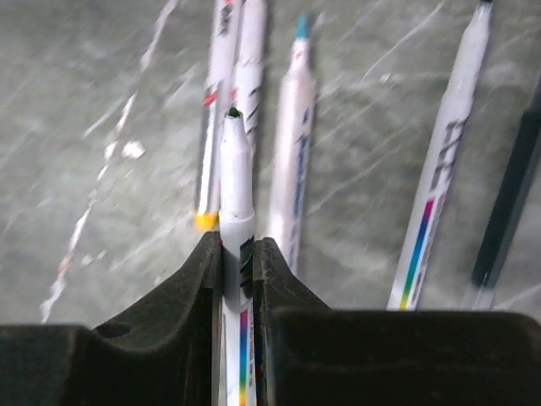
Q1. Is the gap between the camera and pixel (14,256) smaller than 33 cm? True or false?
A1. True.

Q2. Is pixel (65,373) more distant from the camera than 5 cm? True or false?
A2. False.

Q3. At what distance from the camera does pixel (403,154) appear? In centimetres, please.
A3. I'd estimate 17.2 cm.

